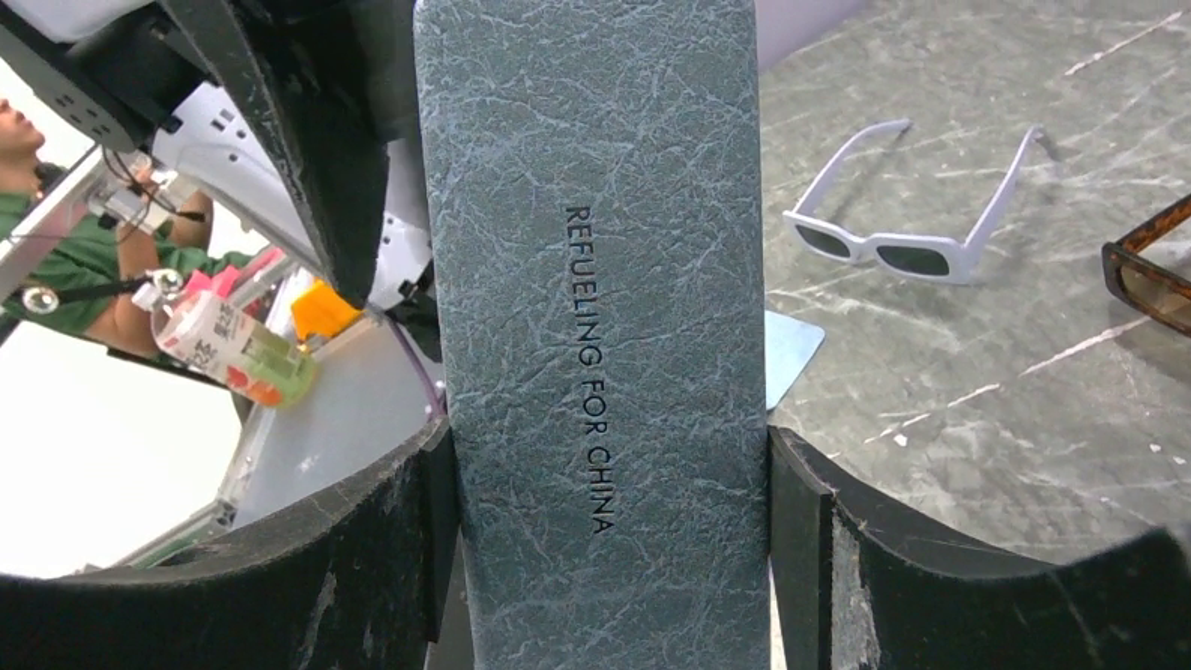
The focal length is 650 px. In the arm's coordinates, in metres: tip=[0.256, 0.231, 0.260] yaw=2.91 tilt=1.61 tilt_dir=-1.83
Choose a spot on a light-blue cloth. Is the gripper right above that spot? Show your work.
Light-blue cloth: pixel (793, 337)
Where the gripper would land: (623, 439)
Error right in the image ≈ -0.019 m, after correcting for the viewing angle (in raw pixels, the point is right of the landing spot)
Error up in the image ≈ 0.252 m
Image right, in the arm's axes = (cos(yaw), sin(yaw)) = (cos(2.91), sin(2.91)) = (-0.973, 0.230)
Image up, in the arm's axes = (-sin(yaw), cos(yaw)) = (-0.230, -0.973)
Move = error right * image right + error up * image up = -0.019 * (-0.973, 0.230) + 0.252 * (-0.230, -0.973) = (-0.039, -0.250) m
New position = tip + move = (0.256, 0.231) + (-0.039, -0.250) = (0.217, -0.019) m
Length of the move = sqrt((-0.039)^2 + (-0.250)^2) = 0.253 m
Lined up (within 0.02 m)? 0.253 >= 0.02, so no
